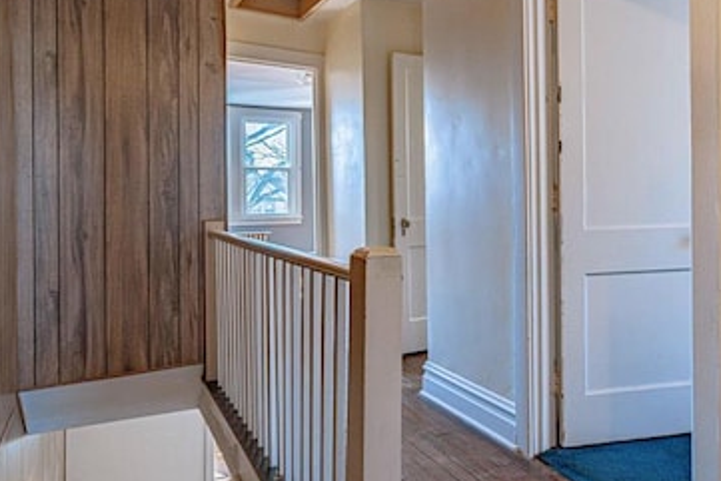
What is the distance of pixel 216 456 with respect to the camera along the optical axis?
6.05 m

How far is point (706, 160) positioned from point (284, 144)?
558 cm

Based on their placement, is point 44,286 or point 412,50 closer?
point 44,286

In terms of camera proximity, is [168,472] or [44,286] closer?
[44,286]

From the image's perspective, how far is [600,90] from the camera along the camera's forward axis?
2096 millimetres

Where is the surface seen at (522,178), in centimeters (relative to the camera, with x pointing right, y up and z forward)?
(63, 24, 214)

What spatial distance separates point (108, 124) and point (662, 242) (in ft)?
8.60

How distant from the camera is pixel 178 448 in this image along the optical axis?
5218mm

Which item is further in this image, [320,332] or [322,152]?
[322,152]

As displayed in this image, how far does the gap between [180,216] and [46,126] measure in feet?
2.30

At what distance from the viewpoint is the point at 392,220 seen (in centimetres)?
388

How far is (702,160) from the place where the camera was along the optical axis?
1393 mm

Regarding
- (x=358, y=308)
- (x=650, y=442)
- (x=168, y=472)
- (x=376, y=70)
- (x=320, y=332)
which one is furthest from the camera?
(x=168, y=472)

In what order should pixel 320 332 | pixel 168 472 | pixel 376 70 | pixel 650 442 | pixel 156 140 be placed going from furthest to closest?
pixel 168 472, pixel 376 70, pixel 156 140, pixel 650 442, pixel 320 332

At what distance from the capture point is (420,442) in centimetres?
247

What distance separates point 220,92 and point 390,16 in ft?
4.26

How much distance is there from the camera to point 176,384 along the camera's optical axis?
326cm

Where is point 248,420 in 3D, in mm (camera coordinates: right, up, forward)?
(-423, -719, 2524)

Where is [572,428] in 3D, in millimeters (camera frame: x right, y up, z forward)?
(823, -723, 2179)

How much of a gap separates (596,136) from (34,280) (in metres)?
2.58

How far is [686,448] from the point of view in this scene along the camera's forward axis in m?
2.12

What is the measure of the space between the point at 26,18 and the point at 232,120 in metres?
3.51

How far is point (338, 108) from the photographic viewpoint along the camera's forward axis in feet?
13.8
